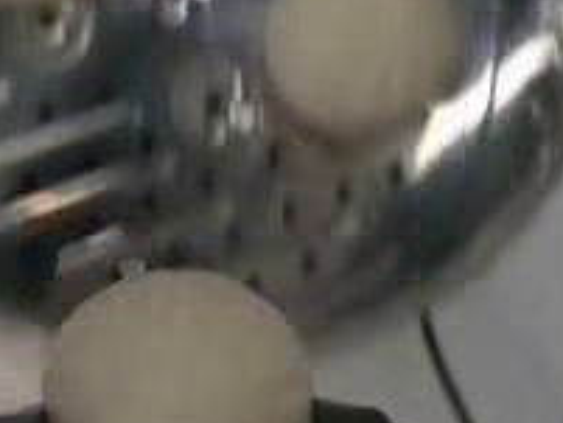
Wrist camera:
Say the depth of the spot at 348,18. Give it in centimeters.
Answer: Estimated at 35 centimeters.
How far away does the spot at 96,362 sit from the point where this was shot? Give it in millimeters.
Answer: Approximately 229 millimeters.
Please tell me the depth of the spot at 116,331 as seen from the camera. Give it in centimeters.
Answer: About 23 centimeters from the camera.
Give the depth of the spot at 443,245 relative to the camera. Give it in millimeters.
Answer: 327 millimeters or so.
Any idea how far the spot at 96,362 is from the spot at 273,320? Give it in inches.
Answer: Roughly 2 inches.
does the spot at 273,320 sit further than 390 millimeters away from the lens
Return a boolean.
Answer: false
